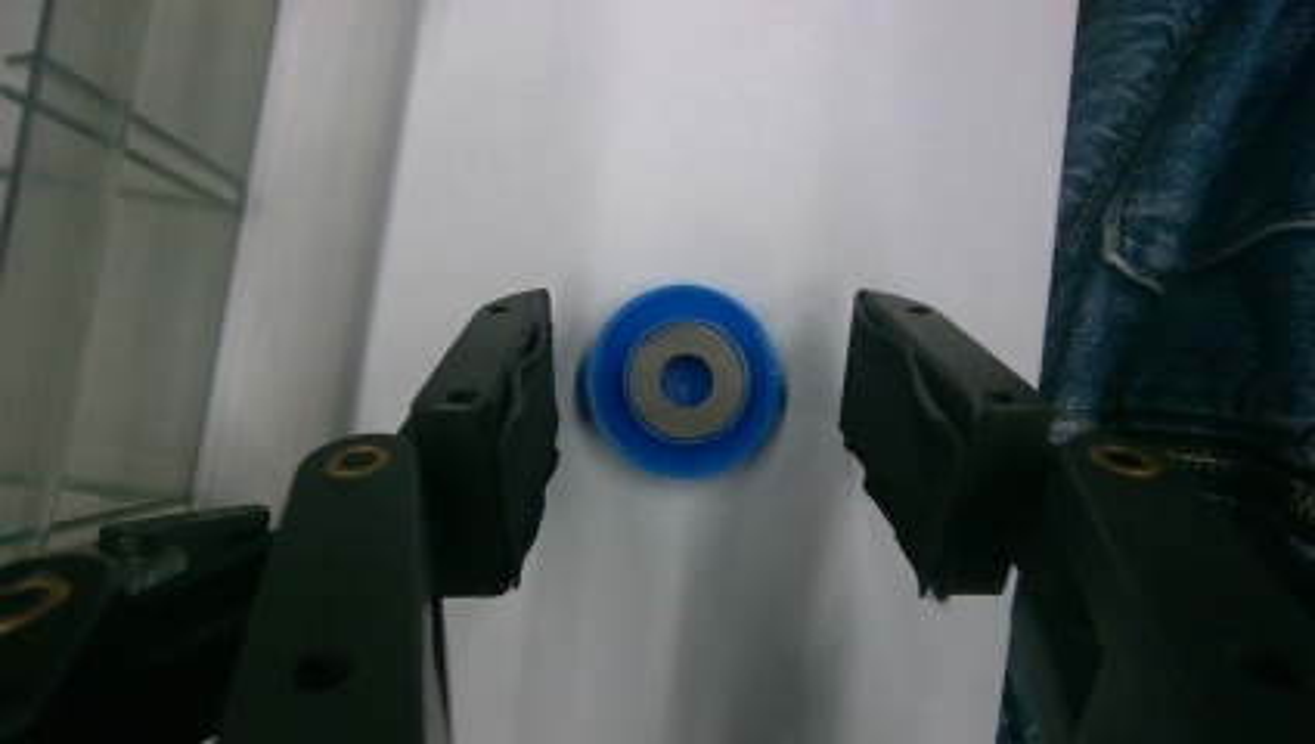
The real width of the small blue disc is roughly 3.0 cm.
